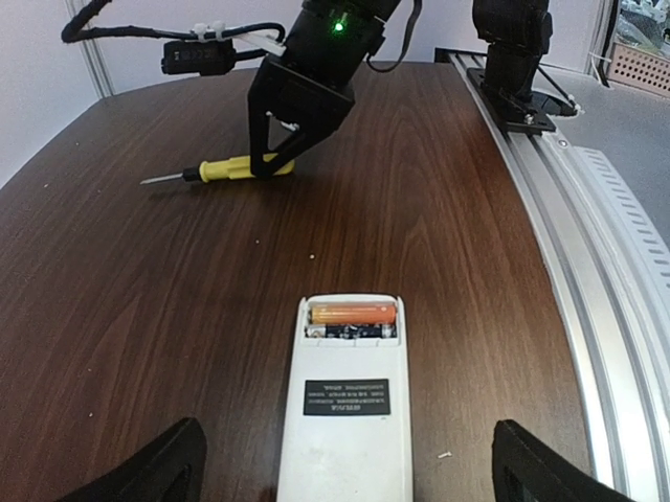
### If this photo were flipped upside down, would the orange battery located at (352, 313) appear below the white remote control?
yes

### Working up from the photo's lower edge, would the orange battery located at (352, 313) be met later than the white remote control?
yes

